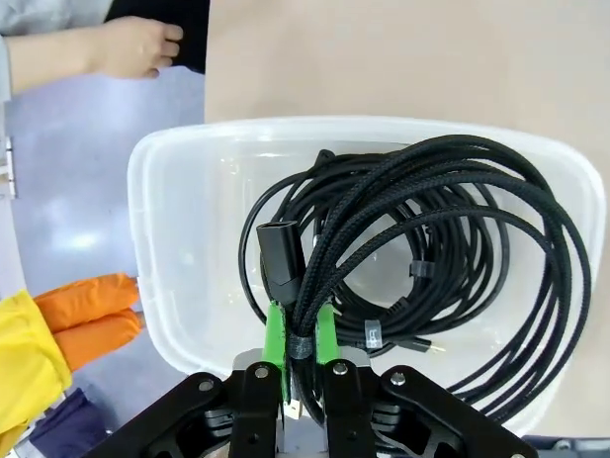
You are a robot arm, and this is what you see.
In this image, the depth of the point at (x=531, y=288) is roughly 279 millimeters.
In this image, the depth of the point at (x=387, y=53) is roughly 279 millimeters.
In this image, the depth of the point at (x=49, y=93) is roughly 1761 millimeters.
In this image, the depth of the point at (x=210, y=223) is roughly 346 millimeters.
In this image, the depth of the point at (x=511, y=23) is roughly 231 millimeters.
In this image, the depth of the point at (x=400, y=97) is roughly 284 millimeters.
